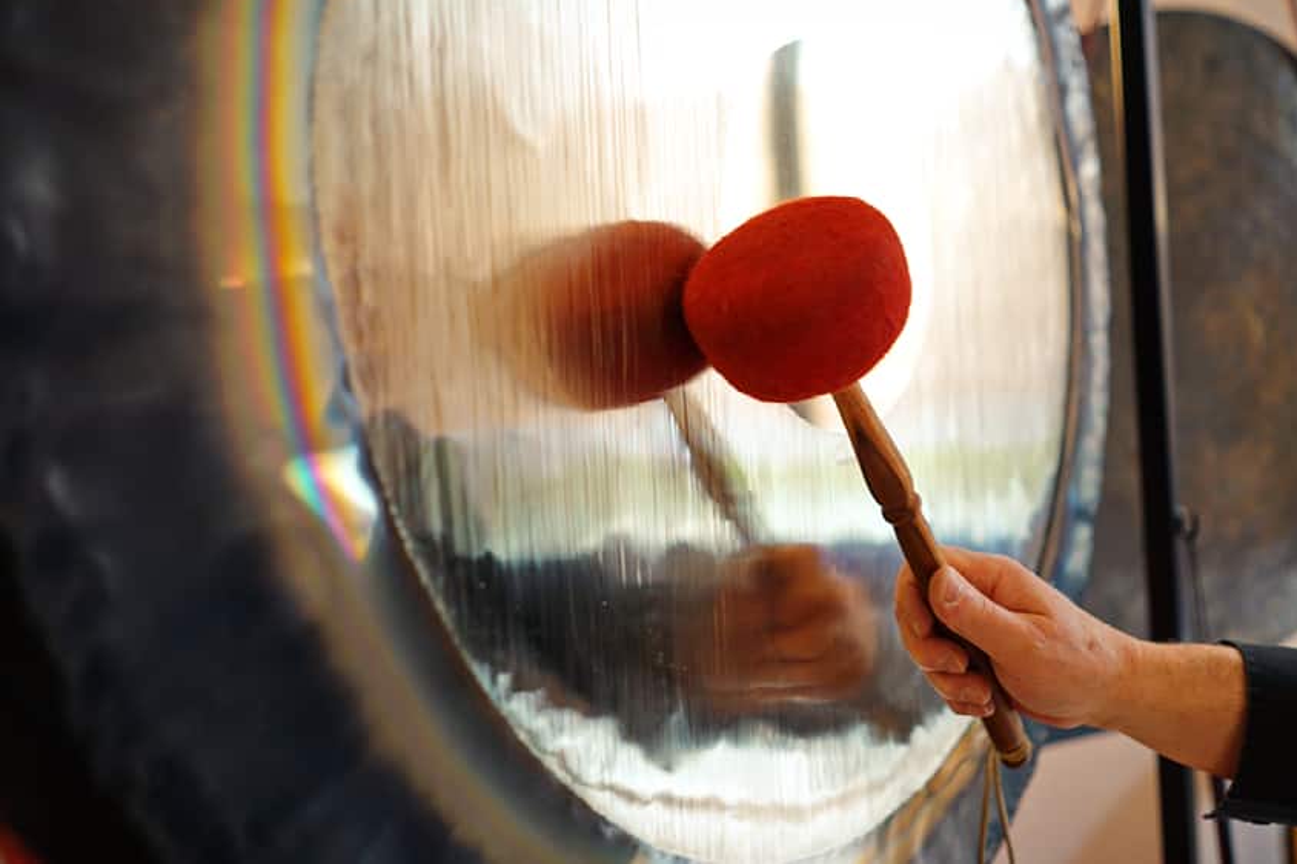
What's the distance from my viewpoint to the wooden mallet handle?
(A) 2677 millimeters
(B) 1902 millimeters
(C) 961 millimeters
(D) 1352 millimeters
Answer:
C
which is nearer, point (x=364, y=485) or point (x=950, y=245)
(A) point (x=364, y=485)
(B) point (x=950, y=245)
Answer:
A
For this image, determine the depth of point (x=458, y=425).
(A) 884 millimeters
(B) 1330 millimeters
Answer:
A
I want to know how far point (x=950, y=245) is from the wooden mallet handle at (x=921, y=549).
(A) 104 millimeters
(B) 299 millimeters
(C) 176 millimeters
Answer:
C
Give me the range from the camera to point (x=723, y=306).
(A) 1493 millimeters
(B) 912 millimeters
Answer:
B
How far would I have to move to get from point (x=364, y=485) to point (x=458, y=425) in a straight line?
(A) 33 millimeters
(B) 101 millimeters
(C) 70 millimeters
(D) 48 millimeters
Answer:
D
